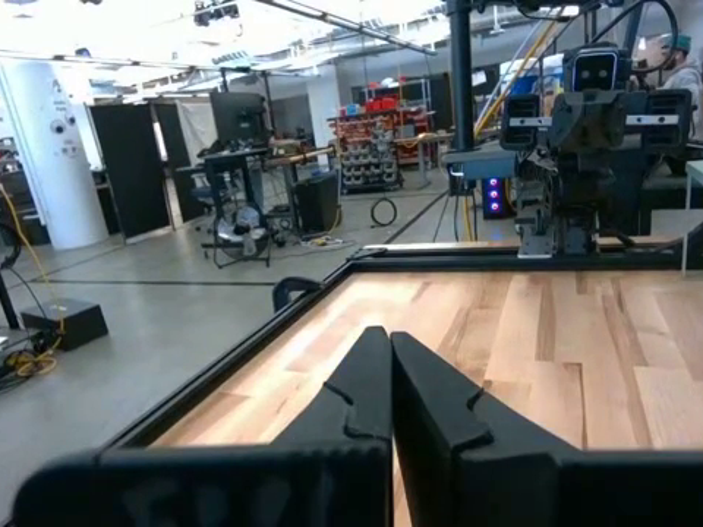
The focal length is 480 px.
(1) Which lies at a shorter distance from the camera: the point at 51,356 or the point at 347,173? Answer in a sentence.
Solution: The point at 51,356 is closer to the camera.
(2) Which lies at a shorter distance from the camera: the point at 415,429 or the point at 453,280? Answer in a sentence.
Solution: The point at 415,429 is closer to the camera.
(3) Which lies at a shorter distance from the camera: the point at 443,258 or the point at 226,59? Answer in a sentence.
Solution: The point at 443,258 is closer to the camera.
